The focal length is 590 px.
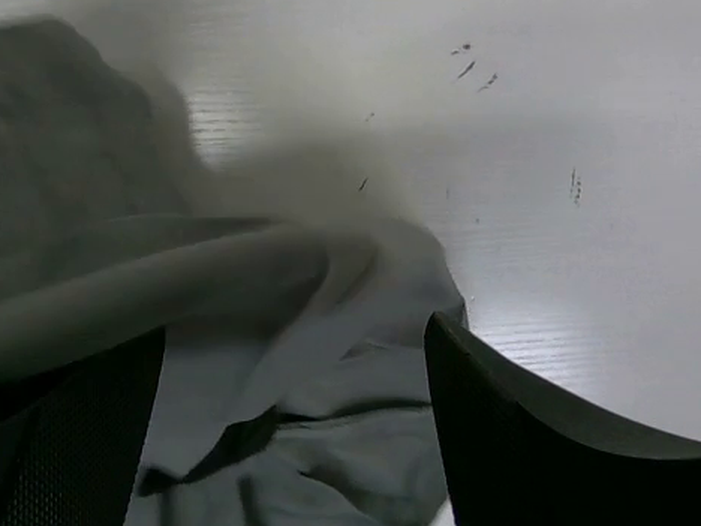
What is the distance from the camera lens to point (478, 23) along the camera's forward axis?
0.306 meters

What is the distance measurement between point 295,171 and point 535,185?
133 millimetres

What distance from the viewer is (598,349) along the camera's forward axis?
35.9 centimetres

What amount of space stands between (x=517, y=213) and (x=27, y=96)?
0.269 metres

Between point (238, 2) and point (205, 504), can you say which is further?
point (205, 504)

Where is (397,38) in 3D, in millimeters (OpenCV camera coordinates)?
(24, -117, 305)

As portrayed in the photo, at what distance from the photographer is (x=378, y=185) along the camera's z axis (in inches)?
12.75

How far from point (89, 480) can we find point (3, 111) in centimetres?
25.6

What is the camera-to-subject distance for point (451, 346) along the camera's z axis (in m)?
0.121

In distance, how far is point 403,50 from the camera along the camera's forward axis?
1.006 ft

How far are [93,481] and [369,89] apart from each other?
252 mm

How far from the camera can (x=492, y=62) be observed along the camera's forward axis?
0.312 m

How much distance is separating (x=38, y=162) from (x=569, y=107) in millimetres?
282

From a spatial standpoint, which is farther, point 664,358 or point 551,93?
point 664,358

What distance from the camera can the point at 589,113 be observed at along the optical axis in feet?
1.059

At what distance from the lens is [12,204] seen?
0.953ft

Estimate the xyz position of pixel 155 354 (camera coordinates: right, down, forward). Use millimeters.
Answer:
(-48, 22, 142)

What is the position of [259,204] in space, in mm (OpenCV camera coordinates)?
(-50, -32, 320)

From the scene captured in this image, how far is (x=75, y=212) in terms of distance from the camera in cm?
29.6

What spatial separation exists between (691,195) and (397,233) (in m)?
0.167
